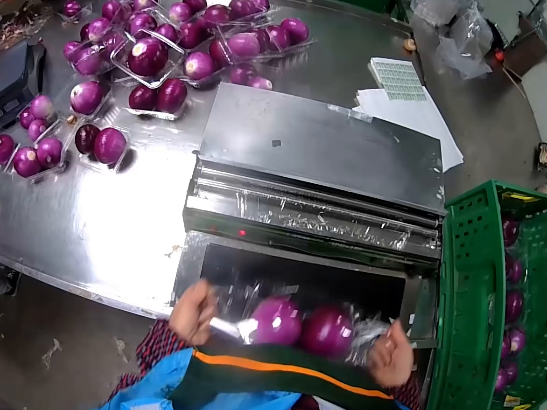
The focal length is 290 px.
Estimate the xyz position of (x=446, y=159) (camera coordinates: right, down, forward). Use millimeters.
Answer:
(514, -132, 730)

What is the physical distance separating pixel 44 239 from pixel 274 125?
0.656m

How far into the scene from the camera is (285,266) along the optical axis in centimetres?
50.3

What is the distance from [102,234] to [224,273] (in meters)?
0.347

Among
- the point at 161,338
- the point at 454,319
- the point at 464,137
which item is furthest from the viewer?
the point at 464,137

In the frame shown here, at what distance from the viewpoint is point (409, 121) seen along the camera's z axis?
76.5 centimetres

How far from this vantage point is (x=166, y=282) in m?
0.575

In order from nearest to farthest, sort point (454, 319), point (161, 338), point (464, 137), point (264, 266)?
point (161, 338), point (264, 266), point (454, 319), point (464, 137)

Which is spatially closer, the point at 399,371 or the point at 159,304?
the point at 399,371

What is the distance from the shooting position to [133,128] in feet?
2.254

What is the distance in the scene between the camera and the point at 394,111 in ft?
2.551

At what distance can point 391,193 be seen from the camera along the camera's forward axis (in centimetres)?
51.3

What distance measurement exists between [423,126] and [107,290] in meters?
0.969

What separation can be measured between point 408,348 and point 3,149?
113.6 cm

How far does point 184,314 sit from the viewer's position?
1.218 feet

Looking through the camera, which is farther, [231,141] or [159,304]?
[159,304]

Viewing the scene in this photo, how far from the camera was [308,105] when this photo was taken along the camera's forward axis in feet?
1.793

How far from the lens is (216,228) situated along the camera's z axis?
0.494 m

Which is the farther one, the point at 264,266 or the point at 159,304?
the point at 159,304

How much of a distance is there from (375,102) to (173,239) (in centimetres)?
67.8

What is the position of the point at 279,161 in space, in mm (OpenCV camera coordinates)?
(11, -75, 501)

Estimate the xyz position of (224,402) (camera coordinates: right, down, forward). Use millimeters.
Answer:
(-40, 184, 219)

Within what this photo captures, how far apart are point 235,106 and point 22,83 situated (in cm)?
73.7
